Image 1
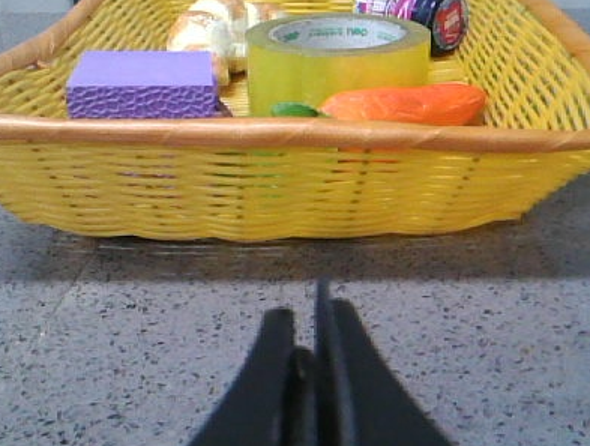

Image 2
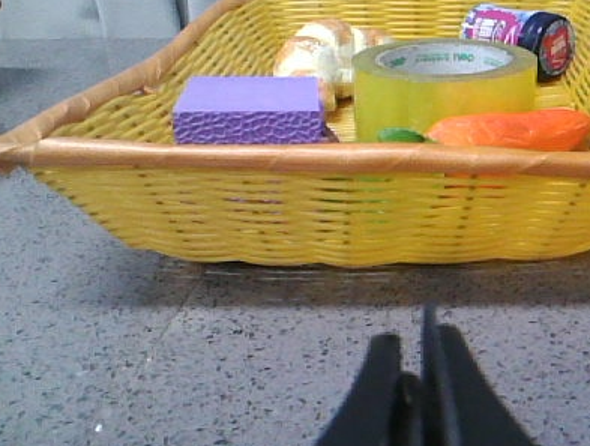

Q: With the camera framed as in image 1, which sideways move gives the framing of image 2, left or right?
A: left
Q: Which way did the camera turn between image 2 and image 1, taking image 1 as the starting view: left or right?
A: left
